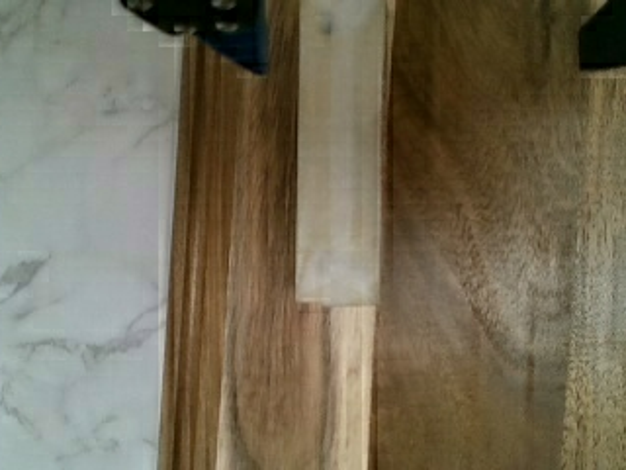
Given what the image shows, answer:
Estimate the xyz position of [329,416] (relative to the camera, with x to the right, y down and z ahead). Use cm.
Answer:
(0.7, 7.5, 25.3)

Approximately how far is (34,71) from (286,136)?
0.141 m

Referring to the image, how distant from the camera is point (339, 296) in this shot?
0.220m

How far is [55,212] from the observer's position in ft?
0.972

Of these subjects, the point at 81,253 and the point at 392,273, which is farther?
the point at 81,253

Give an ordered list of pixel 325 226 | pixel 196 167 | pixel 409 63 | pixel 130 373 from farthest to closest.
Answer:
pixel 130 373 > pixel 196 167 > pixel 409 63 > pixel 325 226

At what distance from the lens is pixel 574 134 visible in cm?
23.3

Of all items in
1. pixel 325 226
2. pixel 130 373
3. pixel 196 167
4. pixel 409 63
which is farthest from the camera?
pixel 130 373

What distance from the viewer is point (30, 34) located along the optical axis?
0.299 m

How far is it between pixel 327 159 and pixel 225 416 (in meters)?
0.122

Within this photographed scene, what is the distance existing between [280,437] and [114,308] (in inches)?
4.00

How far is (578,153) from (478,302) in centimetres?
6.8

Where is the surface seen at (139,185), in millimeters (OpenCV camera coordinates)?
(-82, -24, 286)

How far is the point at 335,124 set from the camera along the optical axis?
220 mm

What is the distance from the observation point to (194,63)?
265mm

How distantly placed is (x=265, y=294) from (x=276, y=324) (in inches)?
0.53

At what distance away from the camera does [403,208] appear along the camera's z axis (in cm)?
24.4

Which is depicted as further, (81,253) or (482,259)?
(81,253)

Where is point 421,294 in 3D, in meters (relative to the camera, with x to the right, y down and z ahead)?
(0.044, 0.024, 0.244)

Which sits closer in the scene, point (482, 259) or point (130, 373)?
point (482, 259)

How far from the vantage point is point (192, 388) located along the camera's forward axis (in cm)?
26.6

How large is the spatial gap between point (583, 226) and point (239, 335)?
14.6 cm

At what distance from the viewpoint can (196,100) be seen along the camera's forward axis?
265 millimetres
